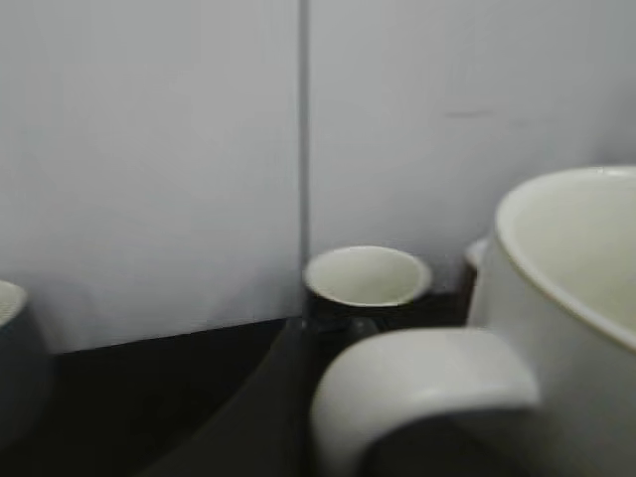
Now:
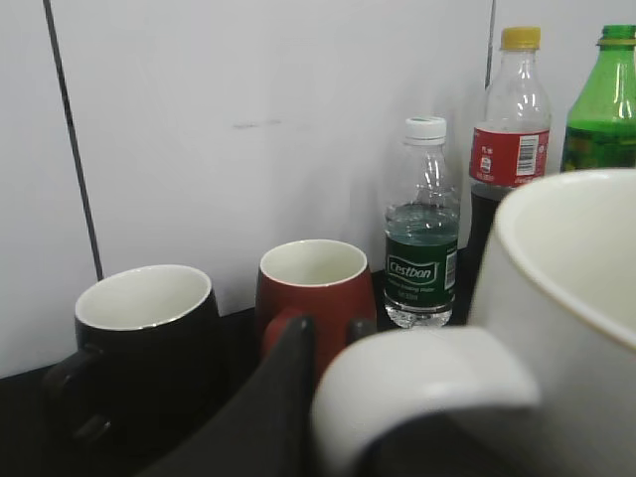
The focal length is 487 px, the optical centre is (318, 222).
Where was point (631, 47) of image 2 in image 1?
out of view
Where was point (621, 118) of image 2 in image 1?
out of view
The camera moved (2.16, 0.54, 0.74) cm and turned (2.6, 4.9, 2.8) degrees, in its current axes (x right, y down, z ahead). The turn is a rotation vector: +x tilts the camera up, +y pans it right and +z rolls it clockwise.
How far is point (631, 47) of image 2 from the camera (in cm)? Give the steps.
In image 1: out of view, so can't triangulate
Depth by eye ≈ 34.7 cm
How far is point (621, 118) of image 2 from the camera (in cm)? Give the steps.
In image 1: out of view, so can't triangulate
Depth by eye ≈ 34.9 cm
